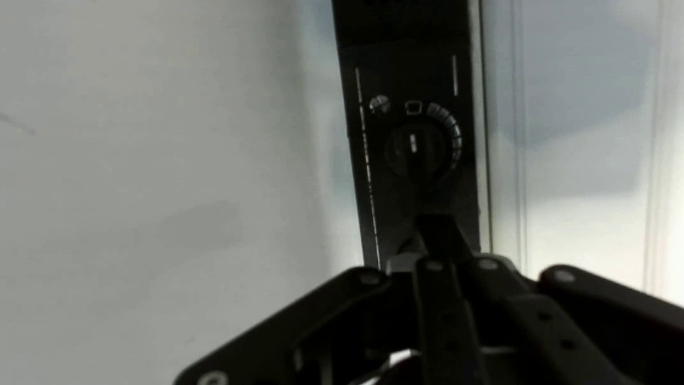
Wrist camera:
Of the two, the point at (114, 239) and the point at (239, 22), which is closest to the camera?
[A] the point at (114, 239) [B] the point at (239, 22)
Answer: A
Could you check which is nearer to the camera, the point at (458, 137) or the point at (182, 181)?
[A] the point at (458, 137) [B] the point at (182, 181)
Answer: B
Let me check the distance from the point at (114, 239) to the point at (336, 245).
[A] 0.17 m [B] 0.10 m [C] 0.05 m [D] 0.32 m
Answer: B
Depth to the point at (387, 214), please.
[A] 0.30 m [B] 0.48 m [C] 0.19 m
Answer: C
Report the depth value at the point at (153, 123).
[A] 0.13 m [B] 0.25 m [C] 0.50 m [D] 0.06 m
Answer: A
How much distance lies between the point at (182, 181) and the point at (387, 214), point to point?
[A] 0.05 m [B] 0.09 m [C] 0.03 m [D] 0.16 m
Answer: B
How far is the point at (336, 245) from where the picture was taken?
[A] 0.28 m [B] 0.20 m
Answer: B
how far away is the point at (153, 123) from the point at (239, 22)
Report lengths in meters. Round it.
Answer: 0.05 m
